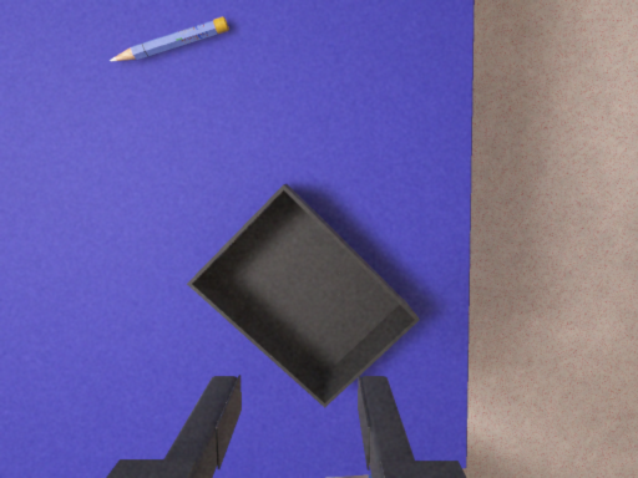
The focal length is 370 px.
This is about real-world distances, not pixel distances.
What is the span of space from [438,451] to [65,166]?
1.447ft

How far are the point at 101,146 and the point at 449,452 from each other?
0.438 metres

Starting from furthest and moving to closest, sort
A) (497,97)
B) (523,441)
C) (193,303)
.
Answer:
(523,441) > (497,97) > (193,303)

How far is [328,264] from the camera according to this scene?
1.109 ft

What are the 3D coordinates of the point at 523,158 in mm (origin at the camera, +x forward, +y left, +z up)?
(983, -542, 212)

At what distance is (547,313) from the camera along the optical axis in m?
1.056

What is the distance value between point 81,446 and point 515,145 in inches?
41.97

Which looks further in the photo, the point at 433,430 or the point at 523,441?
the point at 523,441

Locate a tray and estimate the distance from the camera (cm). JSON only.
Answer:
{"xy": [304, 296], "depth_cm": 34.2}

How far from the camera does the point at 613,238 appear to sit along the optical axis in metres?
1.025

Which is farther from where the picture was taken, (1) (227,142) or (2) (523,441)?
(2) (523,441)

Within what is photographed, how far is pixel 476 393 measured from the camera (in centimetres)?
109.0

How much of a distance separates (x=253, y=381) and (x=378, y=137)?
0.255 meters

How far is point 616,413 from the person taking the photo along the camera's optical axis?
1.114m

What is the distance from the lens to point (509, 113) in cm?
96.3

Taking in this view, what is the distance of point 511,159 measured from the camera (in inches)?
38.69

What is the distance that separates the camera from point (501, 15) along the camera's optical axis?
0.924 metres

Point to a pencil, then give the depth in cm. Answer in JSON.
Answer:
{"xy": [175, 40], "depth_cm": 29.7}

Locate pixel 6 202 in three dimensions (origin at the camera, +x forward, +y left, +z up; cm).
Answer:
(32.4, 27.2, 3.2)
